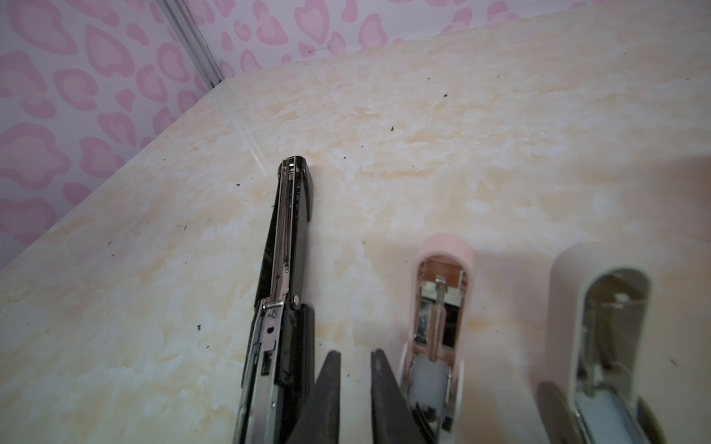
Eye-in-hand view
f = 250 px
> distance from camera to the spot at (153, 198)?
0.310 meters
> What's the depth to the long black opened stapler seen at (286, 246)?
0.174 meters
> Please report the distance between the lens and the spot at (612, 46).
0.284 meters
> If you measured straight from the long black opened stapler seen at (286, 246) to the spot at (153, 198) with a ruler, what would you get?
0.248 meters
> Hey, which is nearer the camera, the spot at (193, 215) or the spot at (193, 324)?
the spot at (193, 324)
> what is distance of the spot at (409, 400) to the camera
0.110 meters
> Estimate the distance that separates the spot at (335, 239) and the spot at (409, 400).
0.118 meters
